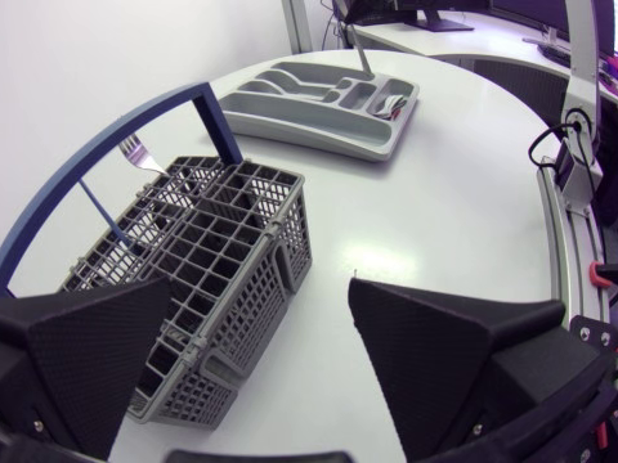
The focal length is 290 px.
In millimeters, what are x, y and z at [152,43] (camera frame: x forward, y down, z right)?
(580, -509, -402)

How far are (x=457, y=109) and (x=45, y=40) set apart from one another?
0.888 meters

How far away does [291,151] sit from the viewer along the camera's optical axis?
0.467 metres

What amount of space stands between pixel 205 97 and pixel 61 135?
54.8 cm

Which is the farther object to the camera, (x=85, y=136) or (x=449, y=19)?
(x=449, y=19)

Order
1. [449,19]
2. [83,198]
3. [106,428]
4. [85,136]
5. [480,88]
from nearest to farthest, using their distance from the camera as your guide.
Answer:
[106,428]
[83,198]
[85,136]
[480,88]
[449,19]

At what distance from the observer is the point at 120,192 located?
45.5 cm

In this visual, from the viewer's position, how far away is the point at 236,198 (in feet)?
0.722

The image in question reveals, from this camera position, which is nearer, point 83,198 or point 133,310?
point 133,310

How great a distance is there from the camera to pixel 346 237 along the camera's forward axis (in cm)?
34.3

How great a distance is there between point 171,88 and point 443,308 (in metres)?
0.875

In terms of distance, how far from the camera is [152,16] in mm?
539

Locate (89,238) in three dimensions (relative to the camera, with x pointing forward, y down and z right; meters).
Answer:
(0.383, 0.019, -0.358)

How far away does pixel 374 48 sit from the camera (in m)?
1.038

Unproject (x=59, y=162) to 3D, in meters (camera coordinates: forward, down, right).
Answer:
(0.467, -0.149, -0.555)

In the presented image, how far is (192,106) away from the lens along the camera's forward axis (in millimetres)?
656

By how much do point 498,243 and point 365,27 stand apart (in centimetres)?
117.3

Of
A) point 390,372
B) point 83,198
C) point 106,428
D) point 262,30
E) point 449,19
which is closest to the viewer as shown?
point 106,428

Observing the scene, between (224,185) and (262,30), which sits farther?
(262,30)

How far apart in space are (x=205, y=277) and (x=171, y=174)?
14.5cm

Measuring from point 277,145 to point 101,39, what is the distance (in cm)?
52.2

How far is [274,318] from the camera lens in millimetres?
257

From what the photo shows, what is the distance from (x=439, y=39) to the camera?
0.895 meters
